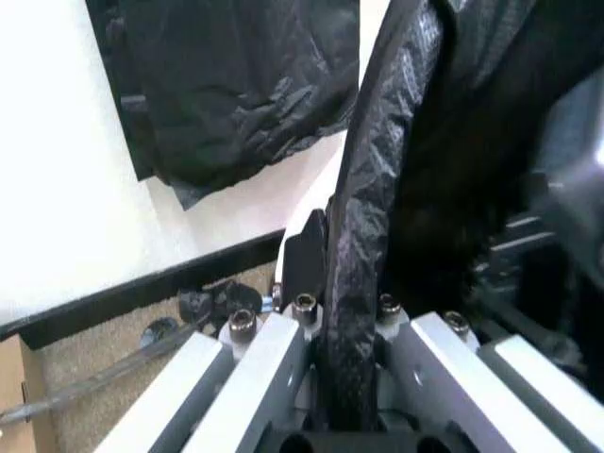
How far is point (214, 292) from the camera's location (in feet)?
1.830

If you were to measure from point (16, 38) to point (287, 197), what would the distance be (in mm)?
386

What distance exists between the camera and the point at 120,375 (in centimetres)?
44.5

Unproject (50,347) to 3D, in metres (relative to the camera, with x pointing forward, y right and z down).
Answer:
(0.481, -0.401, 0.143)

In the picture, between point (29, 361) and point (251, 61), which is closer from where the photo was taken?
point (251, 61)

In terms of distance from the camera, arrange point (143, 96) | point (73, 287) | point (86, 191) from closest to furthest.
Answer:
point (143, 96), point (86, 191), point (73, 287)

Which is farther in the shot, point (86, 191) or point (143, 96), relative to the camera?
point (86, 191)

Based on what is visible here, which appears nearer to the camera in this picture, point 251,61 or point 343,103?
point 251,61

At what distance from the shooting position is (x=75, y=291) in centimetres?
46.8

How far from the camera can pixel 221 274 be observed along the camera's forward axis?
572 millimetres

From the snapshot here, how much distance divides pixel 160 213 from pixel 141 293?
12.5 cm

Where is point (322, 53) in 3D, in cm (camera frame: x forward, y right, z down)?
(39.2, 2.7, -17.0)

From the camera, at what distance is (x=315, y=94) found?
0.401m

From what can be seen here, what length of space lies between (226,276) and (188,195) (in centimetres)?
23.2

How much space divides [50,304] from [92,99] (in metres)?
0.267

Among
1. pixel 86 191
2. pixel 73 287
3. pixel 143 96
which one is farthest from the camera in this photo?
pixel 73 287

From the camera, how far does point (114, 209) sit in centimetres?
43.1

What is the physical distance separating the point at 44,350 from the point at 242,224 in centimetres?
34.5

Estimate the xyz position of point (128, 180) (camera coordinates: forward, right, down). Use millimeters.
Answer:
(421, -240, -50)

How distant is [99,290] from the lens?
48.8 centimetres

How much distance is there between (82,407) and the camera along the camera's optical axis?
1.419ft

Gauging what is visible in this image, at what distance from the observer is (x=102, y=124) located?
0.373 meters

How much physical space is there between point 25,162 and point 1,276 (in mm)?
143
